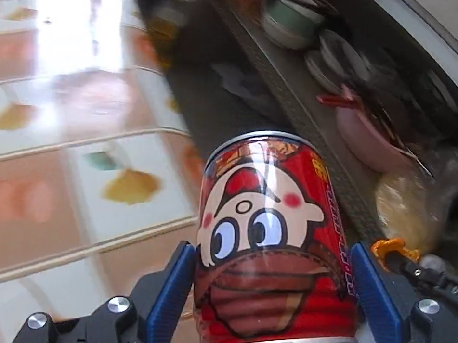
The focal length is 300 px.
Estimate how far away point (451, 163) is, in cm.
56.8
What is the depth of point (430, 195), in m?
0.549
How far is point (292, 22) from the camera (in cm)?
72.9
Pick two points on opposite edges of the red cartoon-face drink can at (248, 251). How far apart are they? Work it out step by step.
Physical size ~ 5.5 cm
Opposite edges: (196, 260), (345, 236)
Apparent size = sqrt((345 - 196)**2 + (260 - 236)**2) = 151 px
